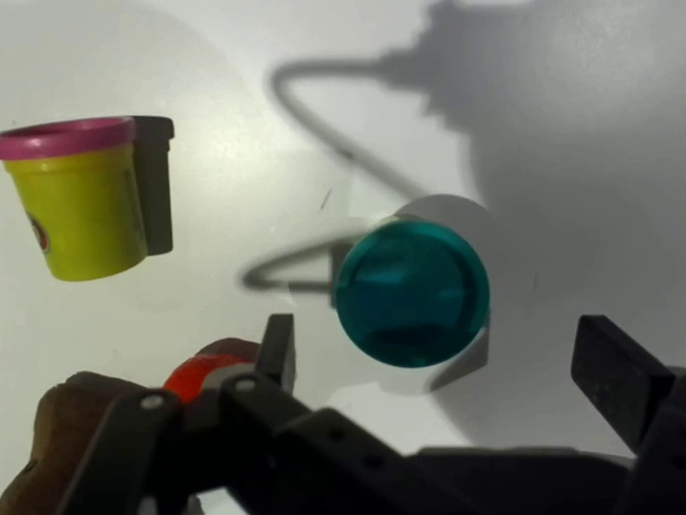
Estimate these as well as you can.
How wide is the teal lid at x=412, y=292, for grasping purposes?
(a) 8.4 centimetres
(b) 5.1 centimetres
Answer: b
